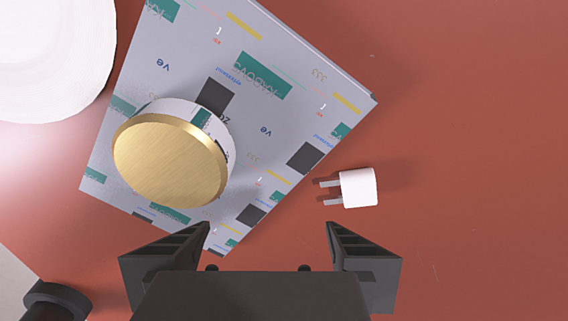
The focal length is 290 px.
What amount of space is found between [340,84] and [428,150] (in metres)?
0.10

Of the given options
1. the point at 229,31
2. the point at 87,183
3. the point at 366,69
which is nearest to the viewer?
the point at 229,31

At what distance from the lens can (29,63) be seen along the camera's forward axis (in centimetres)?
21.9

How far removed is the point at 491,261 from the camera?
312 mm

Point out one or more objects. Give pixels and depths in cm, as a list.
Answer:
- can (175,153): 19.7 cm
- plug (353,188): 24.4 cm
- book (246,92): 20.4 cm

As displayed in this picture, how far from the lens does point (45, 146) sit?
0.887 ft

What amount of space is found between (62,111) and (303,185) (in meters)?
0.21

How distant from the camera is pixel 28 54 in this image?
0.707 feet

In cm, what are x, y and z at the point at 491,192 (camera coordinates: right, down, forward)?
(18.7, 2.9, 25.8)

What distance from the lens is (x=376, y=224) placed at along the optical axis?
11.55 inches

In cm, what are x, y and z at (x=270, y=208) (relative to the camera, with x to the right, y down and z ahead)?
(-1.2, 4.5, 26.8)

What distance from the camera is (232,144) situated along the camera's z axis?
219 millimetres

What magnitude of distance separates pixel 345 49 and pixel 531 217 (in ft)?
0.80

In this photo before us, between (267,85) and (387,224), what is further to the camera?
(387,224)

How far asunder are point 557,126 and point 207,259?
364mm

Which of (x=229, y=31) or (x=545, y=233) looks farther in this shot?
(x=545, y=233)

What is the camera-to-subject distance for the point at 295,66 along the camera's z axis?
0.625 feet

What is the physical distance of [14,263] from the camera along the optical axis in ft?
6.81
